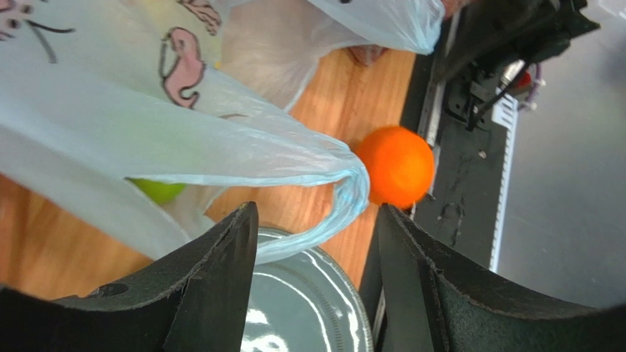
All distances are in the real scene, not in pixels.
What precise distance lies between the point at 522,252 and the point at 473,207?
89 millimetres

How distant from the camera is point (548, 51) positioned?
0.409m

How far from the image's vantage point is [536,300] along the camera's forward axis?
0.073 metres

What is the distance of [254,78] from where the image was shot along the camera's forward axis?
38.3 centimetres

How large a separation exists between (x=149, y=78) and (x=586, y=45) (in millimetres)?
660

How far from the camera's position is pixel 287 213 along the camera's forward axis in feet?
1.234

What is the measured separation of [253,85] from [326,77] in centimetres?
8.0

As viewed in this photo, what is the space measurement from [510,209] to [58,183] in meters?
0.462

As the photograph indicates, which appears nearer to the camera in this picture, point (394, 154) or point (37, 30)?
point (37, 30)

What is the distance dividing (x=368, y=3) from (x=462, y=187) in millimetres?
246

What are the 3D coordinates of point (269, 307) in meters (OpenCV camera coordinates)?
(-0.036, 0.109, 0.347)

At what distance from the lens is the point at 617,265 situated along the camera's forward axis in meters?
0.562

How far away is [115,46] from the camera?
0.865 feet

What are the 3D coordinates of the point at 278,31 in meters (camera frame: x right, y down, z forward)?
(-0.034, -0.141, 0.399)

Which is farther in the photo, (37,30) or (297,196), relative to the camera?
(297,196)

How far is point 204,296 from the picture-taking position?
85 mm

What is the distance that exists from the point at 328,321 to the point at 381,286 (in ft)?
0.243

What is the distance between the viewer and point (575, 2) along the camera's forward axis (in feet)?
1.193

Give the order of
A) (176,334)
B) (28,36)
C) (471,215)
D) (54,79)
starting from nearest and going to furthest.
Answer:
(176,334), (54,79), (28,36), (471,215)

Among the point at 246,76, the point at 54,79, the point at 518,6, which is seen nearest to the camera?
the point at 54,79

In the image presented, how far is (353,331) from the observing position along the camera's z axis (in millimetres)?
365

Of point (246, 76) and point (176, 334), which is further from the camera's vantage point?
point (246, 76)

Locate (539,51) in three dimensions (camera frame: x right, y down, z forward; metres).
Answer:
(0.232, -0.128, 0.412)
